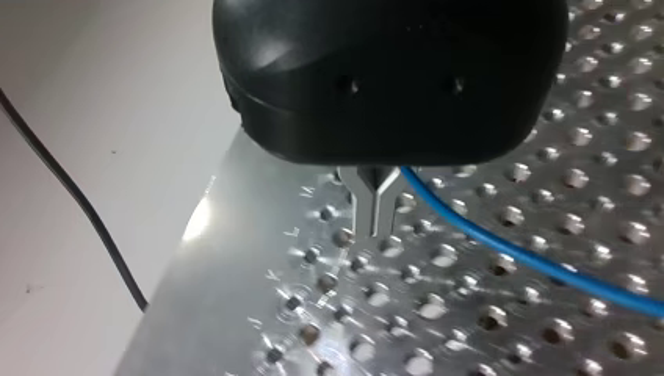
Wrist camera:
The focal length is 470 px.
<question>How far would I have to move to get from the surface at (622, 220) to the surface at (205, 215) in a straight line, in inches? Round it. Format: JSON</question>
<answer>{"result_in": 7}</answer>
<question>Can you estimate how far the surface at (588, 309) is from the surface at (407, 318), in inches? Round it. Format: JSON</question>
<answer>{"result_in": 2}</answer>
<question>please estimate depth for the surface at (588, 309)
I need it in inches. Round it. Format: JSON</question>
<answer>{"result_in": 6}</answer>
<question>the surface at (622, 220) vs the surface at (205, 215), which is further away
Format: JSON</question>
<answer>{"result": "surface at (205, 215)"}</answer>
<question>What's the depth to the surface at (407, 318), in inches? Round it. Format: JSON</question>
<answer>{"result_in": 7}</answer>
